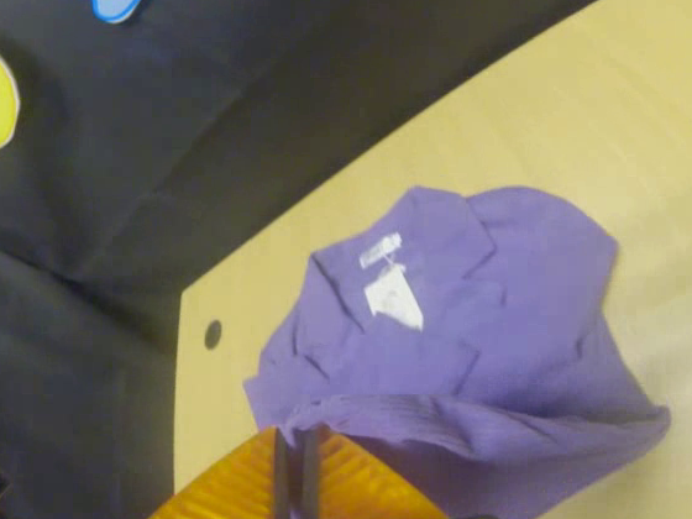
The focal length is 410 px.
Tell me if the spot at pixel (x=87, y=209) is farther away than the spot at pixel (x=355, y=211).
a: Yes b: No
a

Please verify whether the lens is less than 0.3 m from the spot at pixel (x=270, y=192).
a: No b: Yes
a

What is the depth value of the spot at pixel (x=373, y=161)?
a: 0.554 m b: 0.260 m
a

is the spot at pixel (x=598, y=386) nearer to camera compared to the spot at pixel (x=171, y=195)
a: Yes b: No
a

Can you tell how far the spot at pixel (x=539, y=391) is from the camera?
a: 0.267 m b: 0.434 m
a

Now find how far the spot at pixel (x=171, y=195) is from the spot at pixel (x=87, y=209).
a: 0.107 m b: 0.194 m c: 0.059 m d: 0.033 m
b

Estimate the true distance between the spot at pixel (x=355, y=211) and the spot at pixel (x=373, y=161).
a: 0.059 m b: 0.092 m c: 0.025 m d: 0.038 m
b

